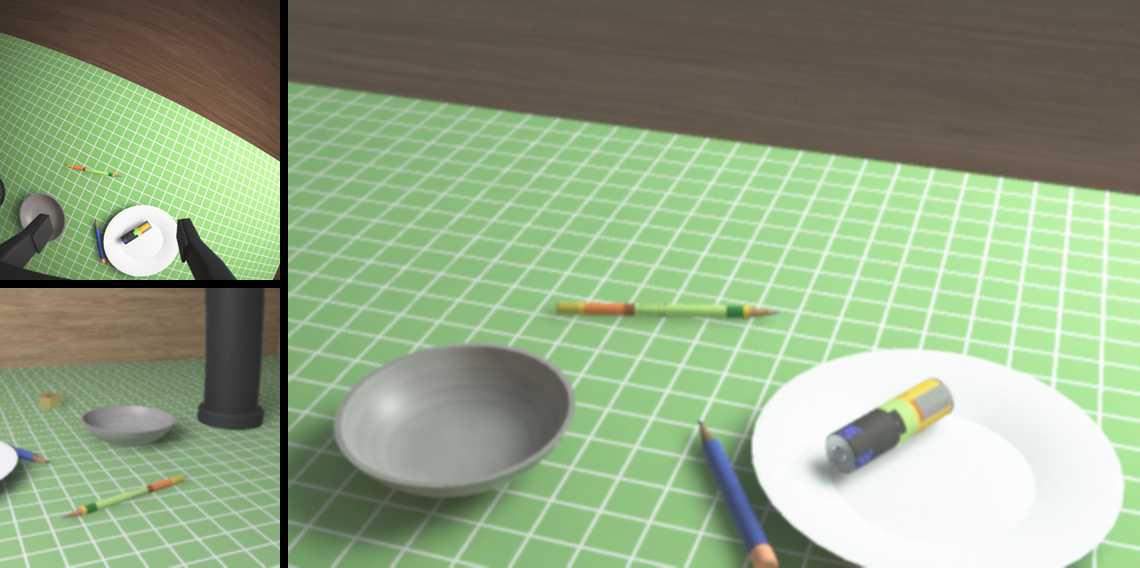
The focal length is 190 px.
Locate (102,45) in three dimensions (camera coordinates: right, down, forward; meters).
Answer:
(-0.273, -0.687, 1.281)

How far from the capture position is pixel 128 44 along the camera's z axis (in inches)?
51.57

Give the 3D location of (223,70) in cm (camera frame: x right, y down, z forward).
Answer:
(65.6, -54.8, 136.6)

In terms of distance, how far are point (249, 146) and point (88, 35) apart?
1343 millimetres

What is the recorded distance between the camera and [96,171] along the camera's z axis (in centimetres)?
41.8

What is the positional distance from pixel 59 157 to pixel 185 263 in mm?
394

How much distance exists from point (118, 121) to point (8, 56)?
16.52 inches

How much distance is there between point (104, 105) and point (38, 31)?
1347mm

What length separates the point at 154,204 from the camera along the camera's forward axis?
1.387 ft

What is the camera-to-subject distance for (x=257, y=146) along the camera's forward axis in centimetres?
123.9

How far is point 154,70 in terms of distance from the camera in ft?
4.184

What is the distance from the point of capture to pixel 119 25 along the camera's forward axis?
1.353 meters

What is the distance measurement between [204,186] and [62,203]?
0.339 m

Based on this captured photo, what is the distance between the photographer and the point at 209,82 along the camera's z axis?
1315 mm

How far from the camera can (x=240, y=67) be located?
1.410 metres

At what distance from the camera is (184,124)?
1.578ft

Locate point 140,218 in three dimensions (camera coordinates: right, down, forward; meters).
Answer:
(0.001, 0.174, 0.404)
